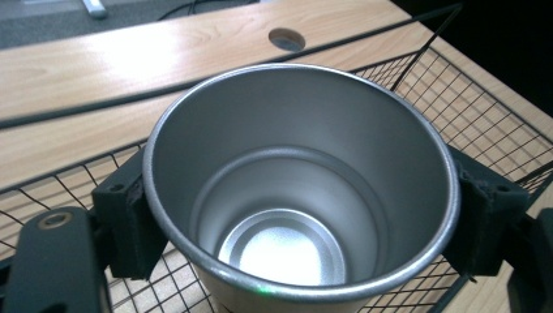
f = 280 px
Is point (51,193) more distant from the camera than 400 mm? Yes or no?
no

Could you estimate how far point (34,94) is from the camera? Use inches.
around 10 in

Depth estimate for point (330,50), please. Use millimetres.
around 370 mm

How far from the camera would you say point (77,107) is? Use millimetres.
around 99 mm

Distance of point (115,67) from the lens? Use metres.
around 0.28 m

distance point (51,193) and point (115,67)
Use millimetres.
around 141 mm

